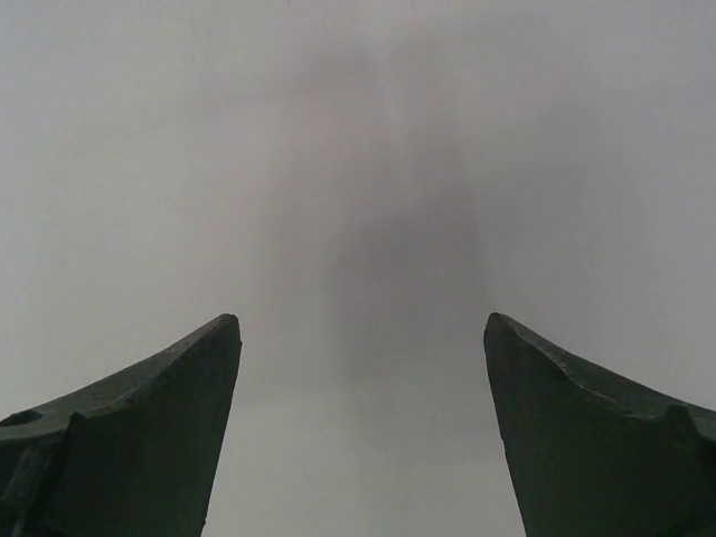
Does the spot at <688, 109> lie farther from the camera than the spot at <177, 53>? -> no
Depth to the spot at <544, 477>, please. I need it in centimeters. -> 10.1 centimetres
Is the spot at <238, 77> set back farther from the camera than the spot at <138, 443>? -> yes
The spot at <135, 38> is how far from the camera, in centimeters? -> 28.5 centimetres
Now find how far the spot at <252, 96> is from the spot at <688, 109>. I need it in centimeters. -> 20.6 centimetres
